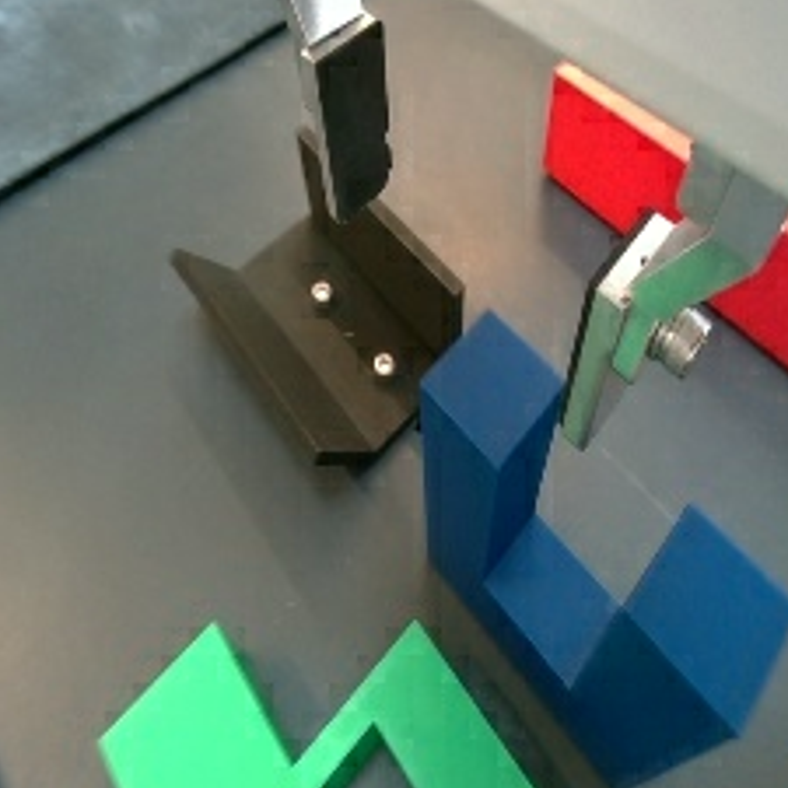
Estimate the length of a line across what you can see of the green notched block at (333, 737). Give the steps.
True span ≈ 13.2 cm
Opposite edges: (103, 737), (495, 737)
Span in the image = 495 − 103 = 392 px
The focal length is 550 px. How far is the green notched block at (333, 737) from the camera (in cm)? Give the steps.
Distance = focal length × true span / span in the image = 550 × 13.2 / 392 = 18.5 cm
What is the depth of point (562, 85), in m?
0.301
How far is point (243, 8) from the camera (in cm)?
40.0
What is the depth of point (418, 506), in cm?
25.0
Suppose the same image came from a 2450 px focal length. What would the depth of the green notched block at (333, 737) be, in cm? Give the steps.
Distance = focal length × true span / span in the image = 2450 × 13.2 / 392 = 82.5 cm
